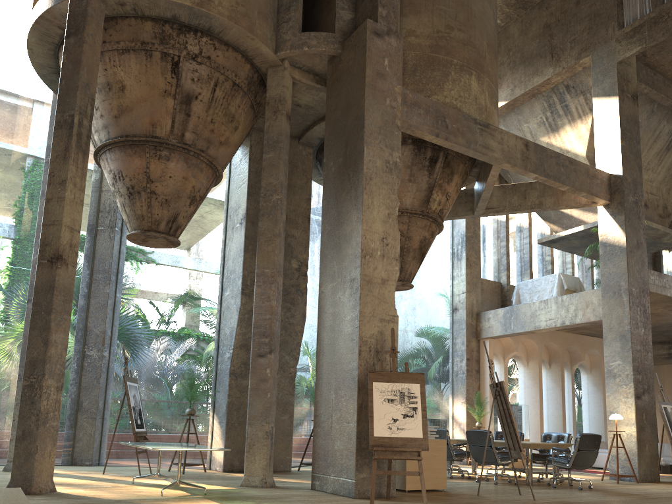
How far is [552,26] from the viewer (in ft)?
49.1

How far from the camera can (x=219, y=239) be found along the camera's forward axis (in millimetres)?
25620

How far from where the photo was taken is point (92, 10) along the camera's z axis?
7.97 meters

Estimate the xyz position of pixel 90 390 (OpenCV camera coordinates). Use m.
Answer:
(-4.56, 2.56, 10.51)

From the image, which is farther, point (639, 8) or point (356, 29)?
point (639, 8)

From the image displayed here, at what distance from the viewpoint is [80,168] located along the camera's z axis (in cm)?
744

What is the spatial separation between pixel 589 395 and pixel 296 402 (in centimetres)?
3104

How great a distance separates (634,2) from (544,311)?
6951 mm

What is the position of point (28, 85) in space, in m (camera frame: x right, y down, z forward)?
(-12.40, -6.62, 24.47)

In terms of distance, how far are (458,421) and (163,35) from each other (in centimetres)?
1125

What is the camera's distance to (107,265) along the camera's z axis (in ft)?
36.8

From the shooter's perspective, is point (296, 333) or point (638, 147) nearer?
point (296, 333)

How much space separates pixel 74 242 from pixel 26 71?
20.7m

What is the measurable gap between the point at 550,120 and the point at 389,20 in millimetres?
8151

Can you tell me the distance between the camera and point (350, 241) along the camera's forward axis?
7864mm

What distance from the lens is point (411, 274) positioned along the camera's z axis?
1140 cm

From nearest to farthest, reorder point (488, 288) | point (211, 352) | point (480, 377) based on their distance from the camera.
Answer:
point (480, 377) → point (488, 288) → point (211, 352)

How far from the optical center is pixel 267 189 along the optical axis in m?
8.87

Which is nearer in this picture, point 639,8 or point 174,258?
point 639,8

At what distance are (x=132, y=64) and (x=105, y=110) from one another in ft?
2.57

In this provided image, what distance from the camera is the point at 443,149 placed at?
11.1 meters

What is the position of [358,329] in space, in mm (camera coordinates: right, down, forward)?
(288, 976, 7281)

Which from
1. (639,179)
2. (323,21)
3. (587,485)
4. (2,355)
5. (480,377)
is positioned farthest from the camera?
(2,355)
